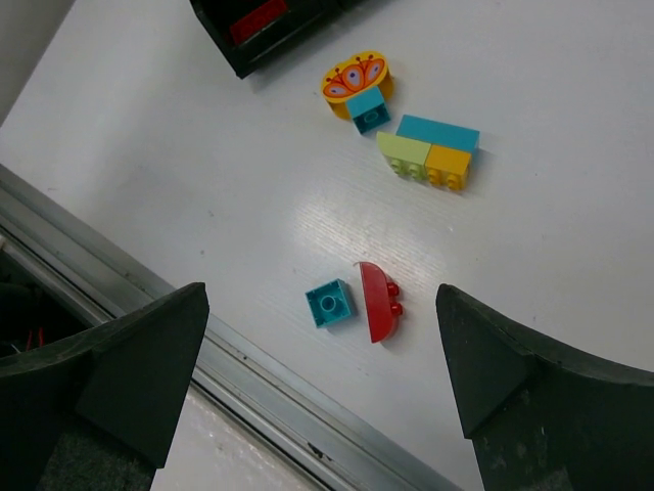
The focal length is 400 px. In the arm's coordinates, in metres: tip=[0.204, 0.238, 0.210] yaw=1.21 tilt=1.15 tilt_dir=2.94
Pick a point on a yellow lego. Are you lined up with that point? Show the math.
Yellow lego: pixel (446, 164)
Spot straight below the gripper: (410, 323)
Offset right in the image ≈ 0.038 m
Offset up in the image ≈ 0.120 m
Image right, in the arm's axes = (cos(yaw), sin(yaw)) = (cos(1.21), sin(1.21)) = (0.353, 0.936)
Image up, in the arm's axes = (-sin(yaw), cos(yaw)) = (-0.936, 0.353)
Move = offset right × image right + offset up × image up = 0.038 × (0.353, 0.936) + 0.120 × (-0.936, 0.353) = (-0.099, 0.078) m
Target = tip + move = (0.204, 0.238) + (-0.099, 0.078) = (0.105, 0.316) m
Length of the move = √((-0.099)² + 0.078²) = 0.126 m
Lined up (within 0.02 m)? 0.126 ≥ 0.02, so no
